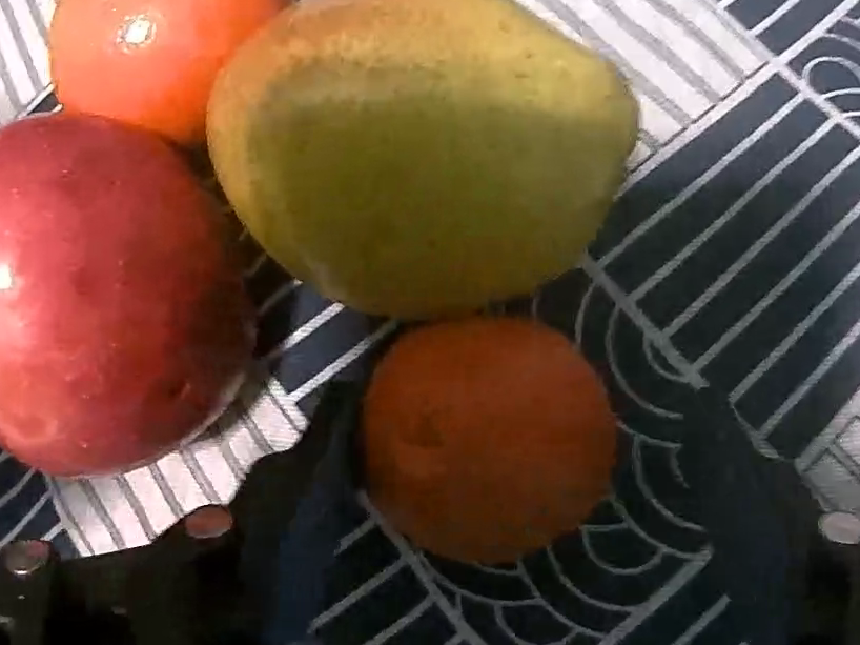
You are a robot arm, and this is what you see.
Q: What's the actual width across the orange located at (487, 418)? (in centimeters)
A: About 4 cm
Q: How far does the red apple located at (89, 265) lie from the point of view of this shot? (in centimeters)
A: About 9 cm
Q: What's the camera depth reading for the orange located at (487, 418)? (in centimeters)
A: About 10 cm
